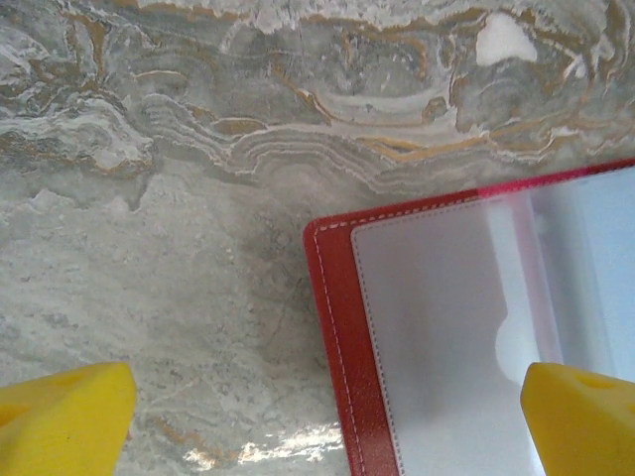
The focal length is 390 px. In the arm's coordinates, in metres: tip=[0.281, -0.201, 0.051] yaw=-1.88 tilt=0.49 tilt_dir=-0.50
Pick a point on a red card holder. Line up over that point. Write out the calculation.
Red card holder: at (333, 268)
Where the gripper would land: (317, 348)
Gap right in the picture ≈ 0.005 m
Gap up in the picture ≈ 0.027 m
Picture right, in the arm's axes = (cos(yaw), sin(yaw)) = (cos(-1.88), sin(-1.88)) = (-0.304, -0.953)
Picture up, in the arm's axes = (-sin(yaw), cos(yaw)) = (0.953, -0.304)
Move = gap right · picture right + gap up · picture up = 0.005 · (-0.304, -0.953) + 0.027 · (0.953, -0.304) = (0.024, -0.013) m
New position = tip + move = (0.281, -0.201) + (0.024, -0.013) = (0.305, -0.214) m
Length of the move = √(0.024² + (-0.013)²) = 0.027 m
Already lined up (within 0.02 m)? 0.027 ≥ 0.02, so no
